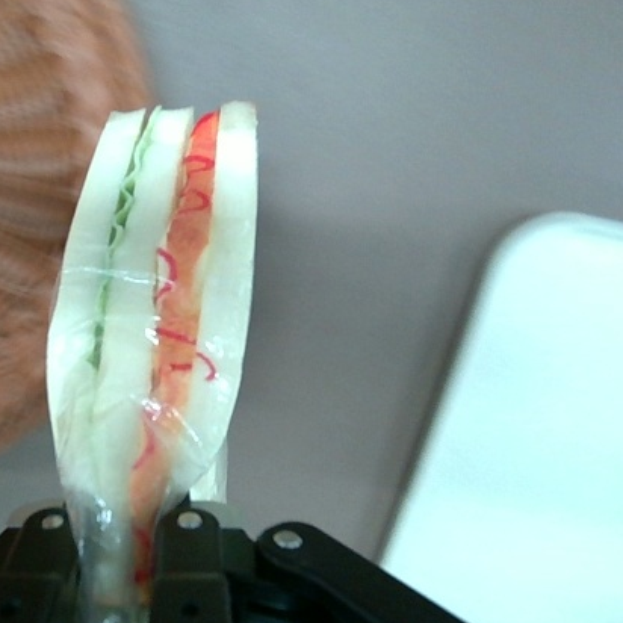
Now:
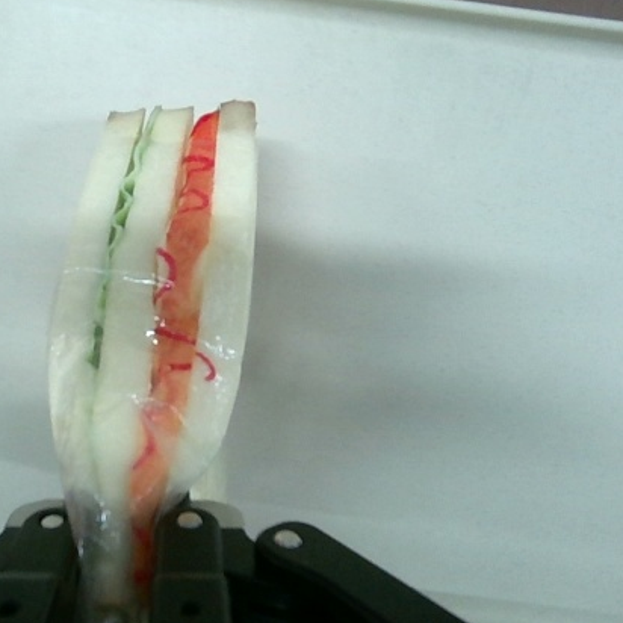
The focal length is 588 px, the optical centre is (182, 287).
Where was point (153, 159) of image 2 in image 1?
moved
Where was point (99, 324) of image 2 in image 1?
moved
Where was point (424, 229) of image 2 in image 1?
out of view
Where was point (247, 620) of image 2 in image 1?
on the gripper
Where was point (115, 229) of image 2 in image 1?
moved
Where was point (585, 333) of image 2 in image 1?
out of view
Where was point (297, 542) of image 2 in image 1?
on the gripper
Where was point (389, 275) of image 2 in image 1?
out of view
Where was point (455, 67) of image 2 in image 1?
out of view
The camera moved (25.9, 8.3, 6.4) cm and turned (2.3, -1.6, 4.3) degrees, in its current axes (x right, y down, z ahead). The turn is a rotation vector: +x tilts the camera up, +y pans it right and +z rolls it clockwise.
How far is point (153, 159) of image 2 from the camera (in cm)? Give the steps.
Match in image 1: it moved, so can't triangulate
Estimated depth ≈ 16.2 cm
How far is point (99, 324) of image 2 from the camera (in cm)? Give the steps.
Match in image 1: it moved, so can't triangulate
Estimated depth ≈ 14.1 cm
